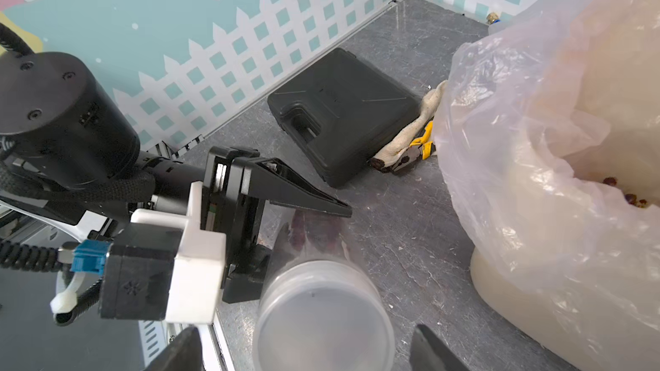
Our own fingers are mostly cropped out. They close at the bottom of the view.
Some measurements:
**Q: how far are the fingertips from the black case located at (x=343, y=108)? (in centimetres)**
43.6

